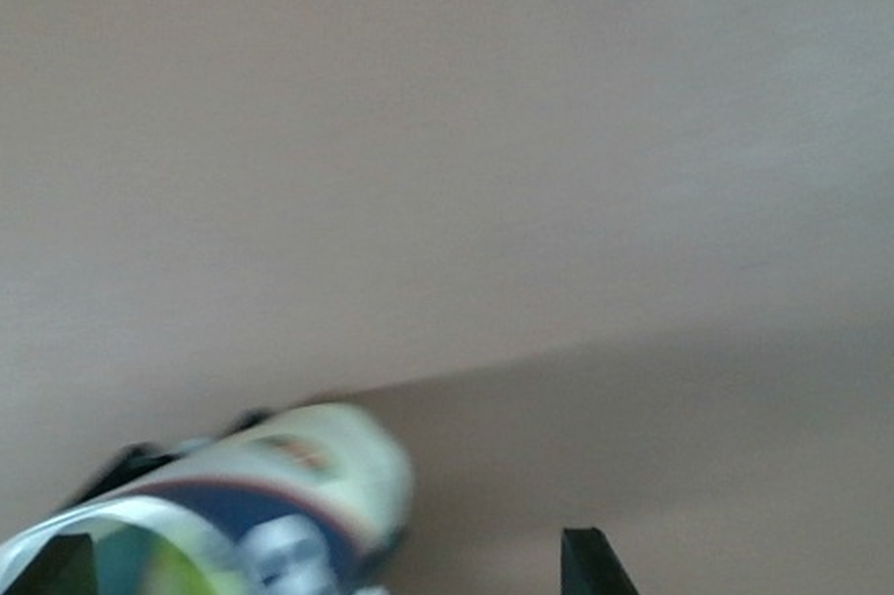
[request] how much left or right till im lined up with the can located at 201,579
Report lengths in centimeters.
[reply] Left: 2.9 cm.
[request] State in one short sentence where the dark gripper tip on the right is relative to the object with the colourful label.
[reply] The dark gripper tip is to the right of the object with the colourful label.
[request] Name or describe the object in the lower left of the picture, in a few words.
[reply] a blurry, rounded container with a white and navy label
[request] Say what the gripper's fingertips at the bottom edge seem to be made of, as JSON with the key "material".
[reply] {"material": "black plastic or rubber"}
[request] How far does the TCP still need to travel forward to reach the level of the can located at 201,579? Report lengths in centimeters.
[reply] 1.0 cm.
